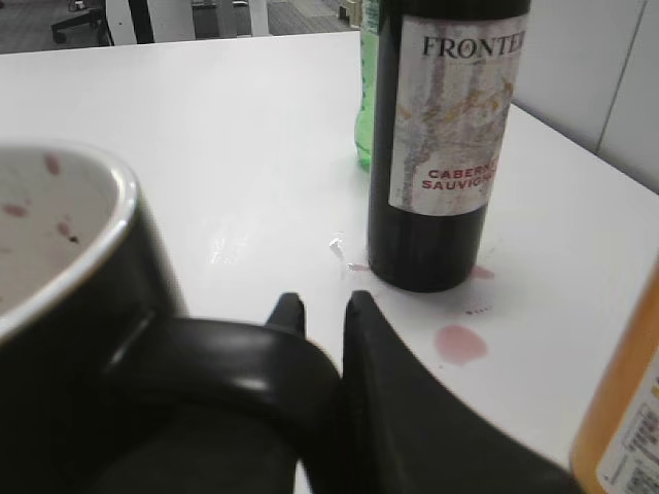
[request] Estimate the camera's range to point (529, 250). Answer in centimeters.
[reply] Estimated at 29 centimeters.
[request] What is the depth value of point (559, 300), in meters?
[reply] Roughly 0.25 meters from the viewpoint.
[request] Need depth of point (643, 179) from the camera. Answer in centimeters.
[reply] Somewhere near 35 centimeters.
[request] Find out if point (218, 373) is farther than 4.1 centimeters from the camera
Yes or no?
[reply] Yes
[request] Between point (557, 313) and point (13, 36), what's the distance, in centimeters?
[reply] That's roughly 384 centimeters.
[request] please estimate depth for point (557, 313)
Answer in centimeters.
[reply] Roughly 24 centimeters.
